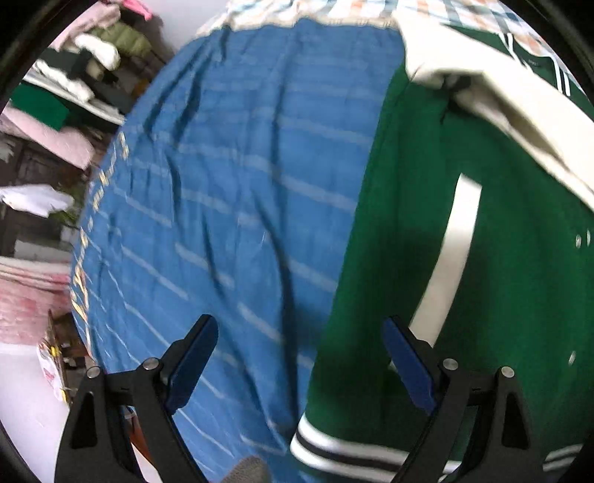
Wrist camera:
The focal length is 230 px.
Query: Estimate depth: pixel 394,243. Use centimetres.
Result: Somewhere near 15.7 centimetres.
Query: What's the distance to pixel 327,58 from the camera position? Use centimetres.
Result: 24.4 centimetres from the camera.
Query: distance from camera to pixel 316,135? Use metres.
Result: That's 0.222 metres.
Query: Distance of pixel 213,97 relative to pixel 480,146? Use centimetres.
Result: Somewhere around 37.7 centimetres.
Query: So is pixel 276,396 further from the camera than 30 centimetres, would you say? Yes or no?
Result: No
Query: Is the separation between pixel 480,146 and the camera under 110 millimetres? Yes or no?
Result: No
